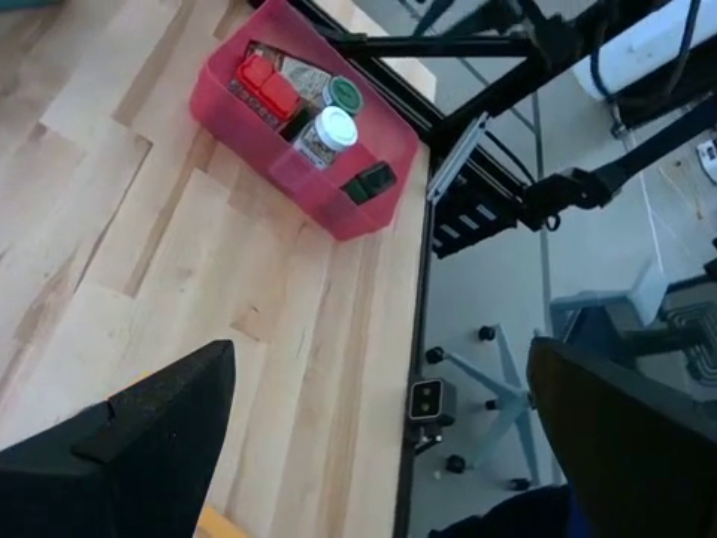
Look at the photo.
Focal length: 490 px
> With point (445, 405) as zero, what's the depth of point (336, 48) (inches)?
Approx. 5.3 inches
> With point (256, 498) as zero, what's the depth of point (336, 347) (inches)?
Approx. 4.5 inches
> With point (393, 248) as zero, what's the depth of point (429, 495) (inches)?
Approx. 38.6 inches
> Find the depth of point (29, 160). (in inches)
Approx. 15.1 inches
> Distance from point (256, 498) to point (393, 248) (inches)?
Approx. 13.8 inches
> Distance, point (336, 347) to point (429, 495) (inches)?
Approx. 52.0 inches
